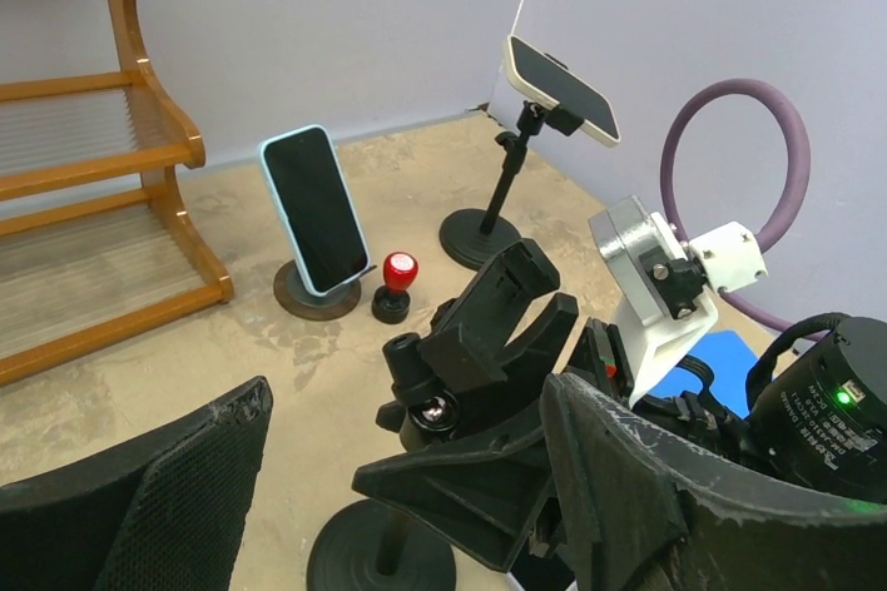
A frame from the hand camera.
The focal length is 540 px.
If this photo were mirrored side-to-side, on which side of centre would the phone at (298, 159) be: left or right? -> right
To move the phone off the picture by the shortest route, should it be slid right or left? -> left
